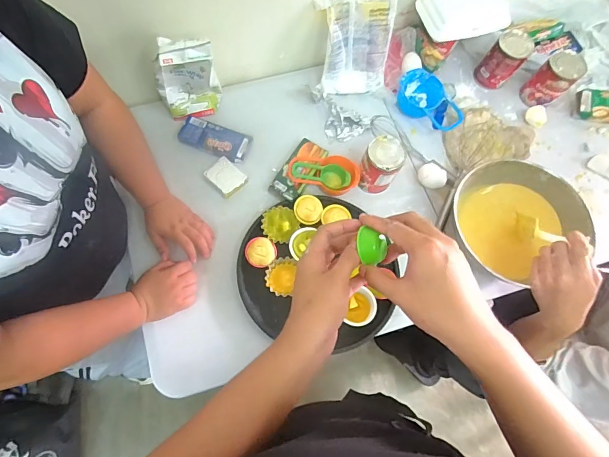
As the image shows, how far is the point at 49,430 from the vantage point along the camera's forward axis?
97.3 centimetres

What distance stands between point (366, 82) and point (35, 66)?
1.962 ft

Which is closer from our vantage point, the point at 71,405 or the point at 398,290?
the point at 398,290

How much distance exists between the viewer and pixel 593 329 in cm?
85.0

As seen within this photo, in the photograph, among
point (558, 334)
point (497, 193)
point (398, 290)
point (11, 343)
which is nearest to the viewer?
point (398, 290)

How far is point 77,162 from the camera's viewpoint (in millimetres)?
431

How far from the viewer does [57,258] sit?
17.49 inches

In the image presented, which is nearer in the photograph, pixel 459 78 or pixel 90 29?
pixel 90 29

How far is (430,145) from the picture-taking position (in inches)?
32.21

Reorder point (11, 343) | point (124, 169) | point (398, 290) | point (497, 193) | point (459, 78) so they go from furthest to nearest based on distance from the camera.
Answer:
point (459, 78) > point (497, 193) > point (124, 169) > point (11, 343) > point (398, 290)

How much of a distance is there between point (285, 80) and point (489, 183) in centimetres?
44.8

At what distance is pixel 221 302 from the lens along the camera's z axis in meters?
0.67

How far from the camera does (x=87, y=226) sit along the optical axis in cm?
47.8

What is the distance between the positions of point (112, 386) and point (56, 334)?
0.78 m

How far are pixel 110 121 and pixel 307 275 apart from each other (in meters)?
0.39

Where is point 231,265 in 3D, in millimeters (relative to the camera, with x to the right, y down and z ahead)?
(-132, 66, 681)

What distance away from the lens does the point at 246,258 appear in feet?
2.23

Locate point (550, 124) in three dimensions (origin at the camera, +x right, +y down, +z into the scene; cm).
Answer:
(50.1, -21.4, 84.3)

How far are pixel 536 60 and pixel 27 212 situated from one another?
93.9 centimetres

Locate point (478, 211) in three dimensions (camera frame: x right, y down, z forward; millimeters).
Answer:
(328, -32, 771)

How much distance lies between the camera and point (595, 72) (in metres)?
0.88

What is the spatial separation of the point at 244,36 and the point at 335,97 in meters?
0.22
